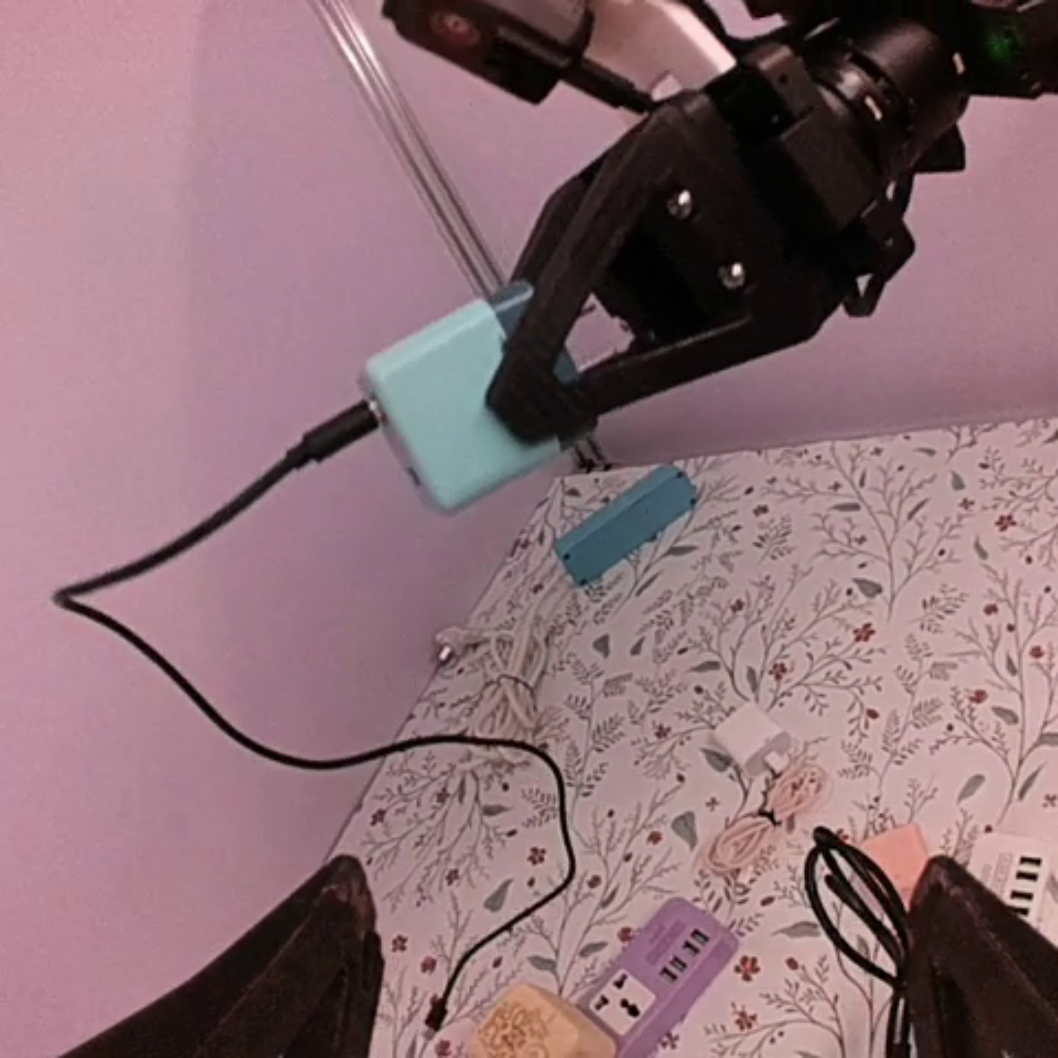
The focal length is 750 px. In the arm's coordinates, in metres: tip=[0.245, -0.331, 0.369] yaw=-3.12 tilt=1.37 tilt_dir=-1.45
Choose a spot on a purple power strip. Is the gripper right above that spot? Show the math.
Purple power strip: pixel (682, 948)
Going straight down, the gripper lands: below the picture
Offset right in the picture: about -0.142 m
Offset up in the picture: about 0.124 m
Picture right, in the arm's axes = (cos(yaw), sin(yaw)) = (cos(-3.12), sin(-3.12)) = (-1.000, -0.022)
Picture up, in the arm's axes = (-sin(yaw), cos(yaw)) = (0.022, -1.000)
Move = offset right * picture right + offset up * picture up = -0.142 * (-1.000, -0.022) + 0.124 * (0.022, -1.000) = (0.145, -0.121) m
Target = tip + move = (0.245, -0.331) + (0.145, -0.121) = (0.390, -0.452) m
Length of the move = sqrt(0.145^2 + (-0.121)^2) = 0.189 m
Lined up (within 0.02 m)? 0.189 >= 0.02, so no
